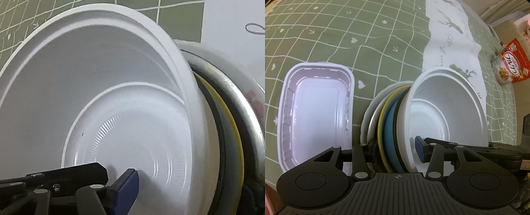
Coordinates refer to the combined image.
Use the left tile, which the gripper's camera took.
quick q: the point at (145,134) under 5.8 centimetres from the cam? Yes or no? No.
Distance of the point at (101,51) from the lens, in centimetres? 12.6 centimetres.
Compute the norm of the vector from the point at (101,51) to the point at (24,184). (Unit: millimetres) 74 millimetres.
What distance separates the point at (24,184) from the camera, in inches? 4.2 inches.
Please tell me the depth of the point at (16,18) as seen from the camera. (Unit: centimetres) 43.5 centimetres.
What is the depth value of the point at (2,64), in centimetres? 42.8 centimetres.
